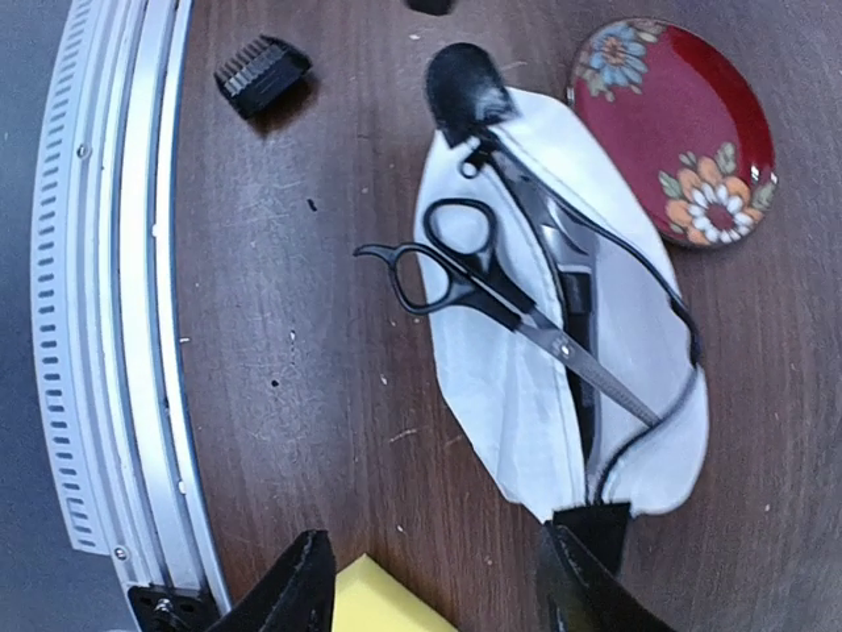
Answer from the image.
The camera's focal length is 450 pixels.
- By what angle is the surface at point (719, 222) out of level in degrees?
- 25°.
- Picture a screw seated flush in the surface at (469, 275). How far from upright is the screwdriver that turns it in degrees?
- 17°.
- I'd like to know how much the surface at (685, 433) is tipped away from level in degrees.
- 10°.
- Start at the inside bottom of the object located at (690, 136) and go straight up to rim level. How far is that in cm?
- 1.2 cm.
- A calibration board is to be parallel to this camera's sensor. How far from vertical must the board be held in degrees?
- 89°.
